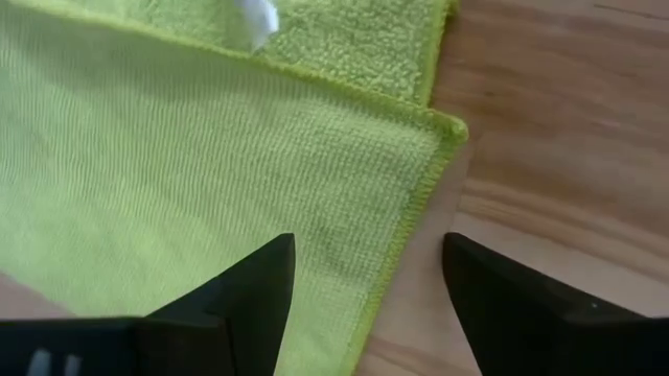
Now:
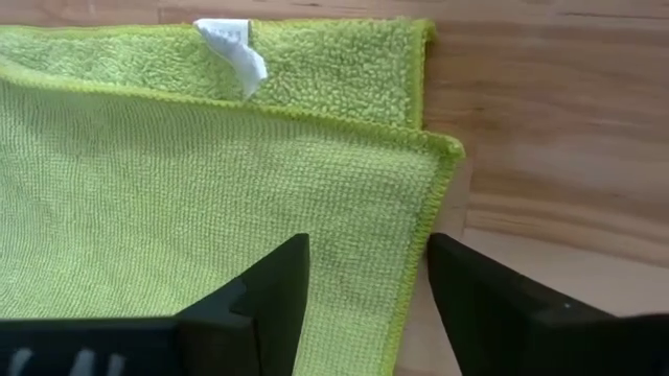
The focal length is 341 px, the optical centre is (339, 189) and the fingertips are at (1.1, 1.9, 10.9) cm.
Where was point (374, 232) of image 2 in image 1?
[366, 204]
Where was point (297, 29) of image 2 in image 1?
out of view
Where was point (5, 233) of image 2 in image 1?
out of view
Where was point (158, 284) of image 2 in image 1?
[146, 227]
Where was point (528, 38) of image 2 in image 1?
[551, 26]
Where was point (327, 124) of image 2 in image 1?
[334, 89]
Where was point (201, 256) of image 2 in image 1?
[191, 205]
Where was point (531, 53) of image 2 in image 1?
[551, 43]
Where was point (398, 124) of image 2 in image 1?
[406, 98]
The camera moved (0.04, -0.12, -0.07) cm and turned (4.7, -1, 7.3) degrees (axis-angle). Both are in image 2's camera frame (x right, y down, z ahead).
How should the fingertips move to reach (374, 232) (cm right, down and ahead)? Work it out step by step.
Same point in image 1: (366, 204)
Lens distortion: small
Corrected for the turn = (366, 204) rotated by (-4.7, 1, -7.3) degrees = (376, 228)
Shift in y = 228 - 232 = -4 px, too small to triangulate
Depth by eye ~ 11.1 cm
Right of the camera = (x - centre x) * depth / focal length = (374 - 339) * 11.1 / 341 = 1.1 cm
Down from the camera = (y - centre y) * depth / focal length = (232 - 189) * 11.1 / 341 = 1.4 cm
Offset = (right, down, depth) - fingertips = (1.1, 1.4, 11.1) - (1.1, 1.9, 10.9) = (0.0, -0.5, 0.2) cm
Between the fingers? yes
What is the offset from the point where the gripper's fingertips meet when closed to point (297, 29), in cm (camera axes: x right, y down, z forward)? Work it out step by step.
Same point in image 1: out of view, so can't triangulate
Depth by eye ~ 10.7 cm
Right of the camera = (x - centre x) * depth / focal length = (297 - 339) * 10.7 / 341 = -1.3 cm
Down from the camera = (y - centre y) * depth / focal length = (29 - 189) * 10.7 / 341 = -5.0 cm
Offset = (right, down, depth) - fingertips = (-1.3, -5.0, 10.7) - (1.1, 1.9, 10.9) = (-2.4, -6.9, -0.2) cm
Between the fingers? no
